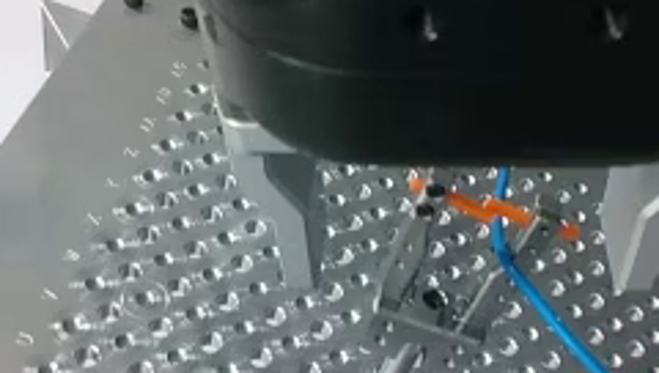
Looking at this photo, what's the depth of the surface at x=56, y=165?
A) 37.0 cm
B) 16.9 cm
A

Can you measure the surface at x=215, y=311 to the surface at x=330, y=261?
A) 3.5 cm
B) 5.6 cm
B

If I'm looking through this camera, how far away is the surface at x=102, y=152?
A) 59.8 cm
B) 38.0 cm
B

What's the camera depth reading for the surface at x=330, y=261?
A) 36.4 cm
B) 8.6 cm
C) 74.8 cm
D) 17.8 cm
A

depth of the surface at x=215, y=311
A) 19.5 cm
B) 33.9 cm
B

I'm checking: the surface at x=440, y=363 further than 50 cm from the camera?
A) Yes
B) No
B

